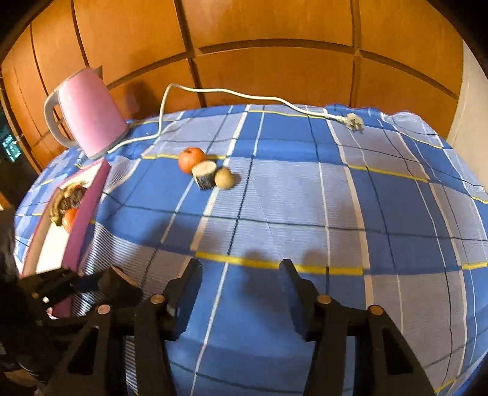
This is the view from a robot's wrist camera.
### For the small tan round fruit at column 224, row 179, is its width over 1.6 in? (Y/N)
N.

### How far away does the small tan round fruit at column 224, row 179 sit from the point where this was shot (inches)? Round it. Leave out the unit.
8

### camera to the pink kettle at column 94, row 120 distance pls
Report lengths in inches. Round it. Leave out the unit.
12

